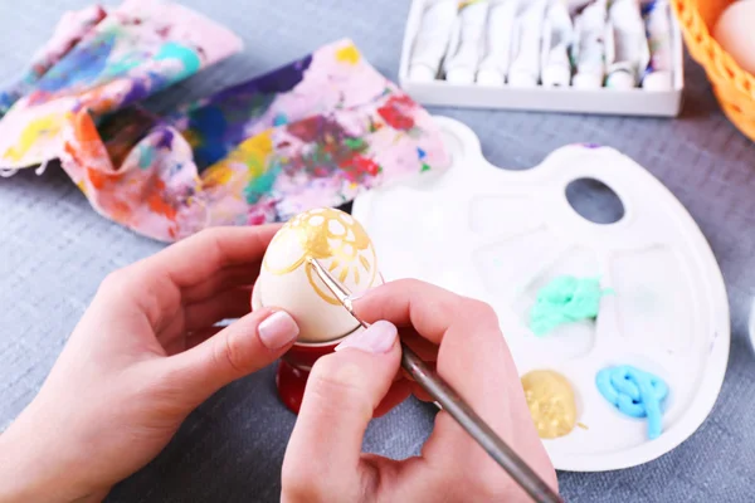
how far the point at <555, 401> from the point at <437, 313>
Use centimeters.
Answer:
10.2 cm.
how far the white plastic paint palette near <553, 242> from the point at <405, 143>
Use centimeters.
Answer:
9.7 cm.
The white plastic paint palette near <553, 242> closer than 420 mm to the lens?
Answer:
No.
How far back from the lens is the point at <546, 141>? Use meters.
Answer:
0.587 m.
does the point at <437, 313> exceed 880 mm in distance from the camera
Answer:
No.
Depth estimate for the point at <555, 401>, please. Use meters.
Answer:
0.466 m.
